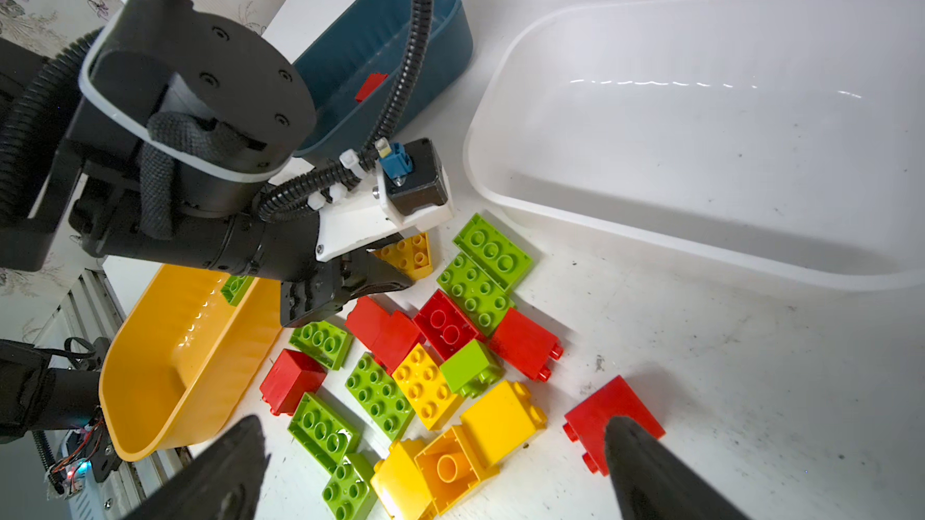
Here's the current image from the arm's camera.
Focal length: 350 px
If the camera photo were rotated 360 degrees, which side of the green brick at column 374, row 389 would the red lego at column 524, row 343 appear on: right or left?
Answer: right
If I put my fingers on the left side of the green brick at column 374, row 389, from the camera's view, are they between the green brick at column 374, row 389 and the red lego at column 524, row 343?
Answer: no
